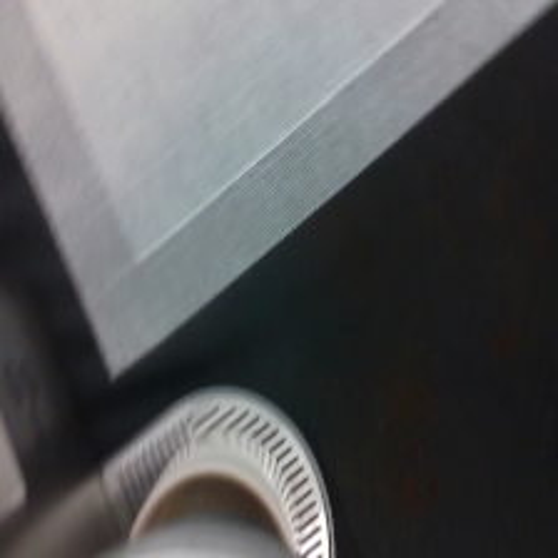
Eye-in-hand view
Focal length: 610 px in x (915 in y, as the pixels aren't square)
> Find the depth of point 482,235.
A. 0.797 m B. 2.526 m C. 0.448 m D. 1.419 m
C. 0.448 m
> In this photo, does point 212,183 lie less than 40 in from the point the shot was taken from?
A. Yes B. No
A. Yes
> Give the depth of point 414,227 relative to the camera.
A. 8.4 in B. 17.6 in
B. 17.6 in
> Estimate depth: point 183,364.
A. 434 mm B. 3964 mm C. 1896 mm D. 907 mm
A. 434 mm
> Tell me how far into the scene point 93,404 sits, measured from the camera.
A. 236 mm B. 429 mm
B. 429 mm
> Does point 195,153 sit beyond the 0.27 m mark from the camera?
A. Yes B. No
A. Yes
